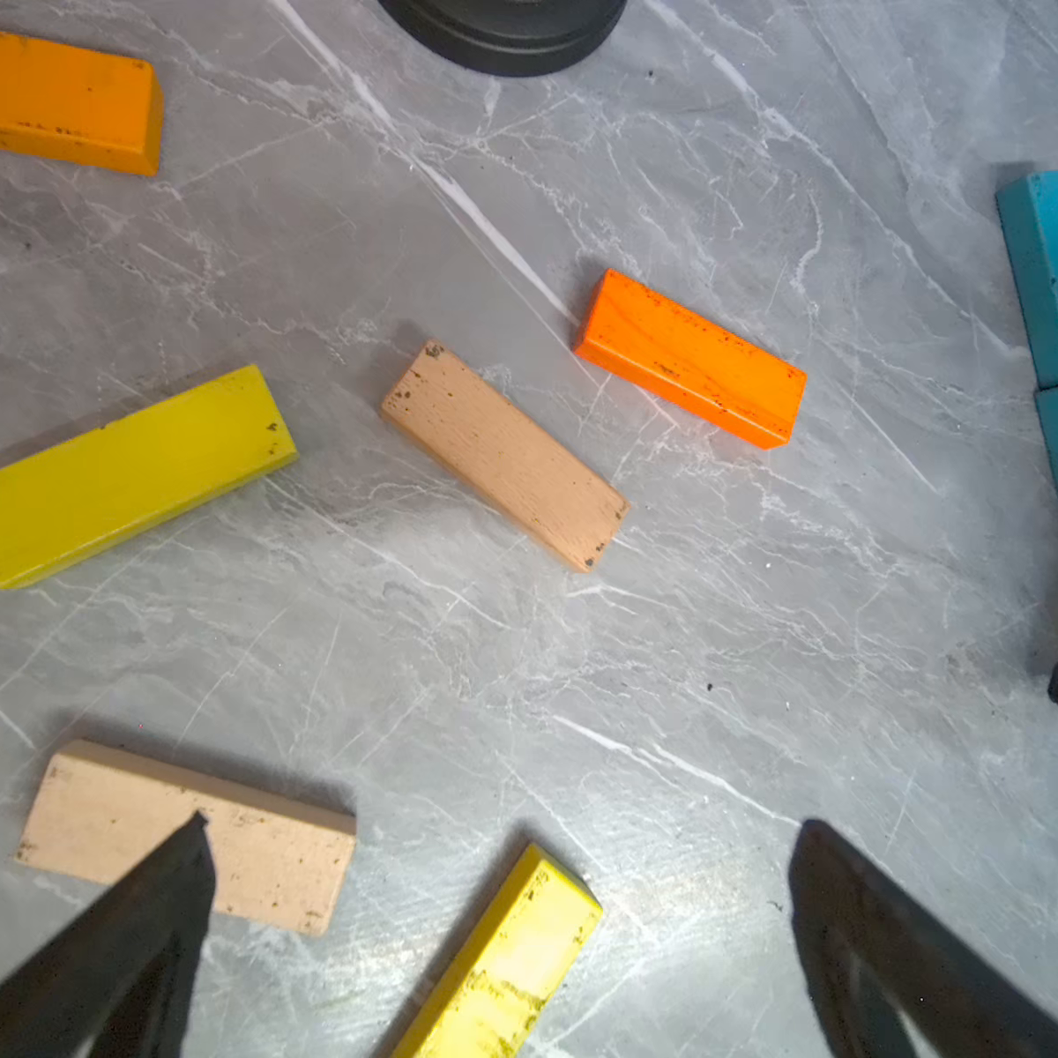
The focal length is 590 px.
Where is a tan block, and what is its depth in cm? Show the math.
Pixel: (276, 852)
Endpoints: (34, 798), (344, 876)
Apparent size = √((344 − 34)² + (876 − 798)²) = 320 px
Actual size ≈ 8.9 cm
Depth = focal length × actual size ÷ apparent size = 590 × 8.9 ÷ 320 = 16.4 cm
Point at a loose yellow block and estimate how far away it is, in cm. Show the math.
Pixel: (502, 951)
Endpoints: (460, 949), (545, 1005)
Apparent size = √((545 − 460)² + (1005 − 949)²) = 102 px
Actual size ≈ 3.2 cm
Depth = focal length × actual size ÷ apparent size = 590 × 3.2 ÷ 102 = 18.5 cm
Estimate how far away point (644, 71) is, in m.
0.241
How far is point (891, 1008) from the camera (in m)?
0.082
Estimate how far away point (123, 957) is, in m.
0.070
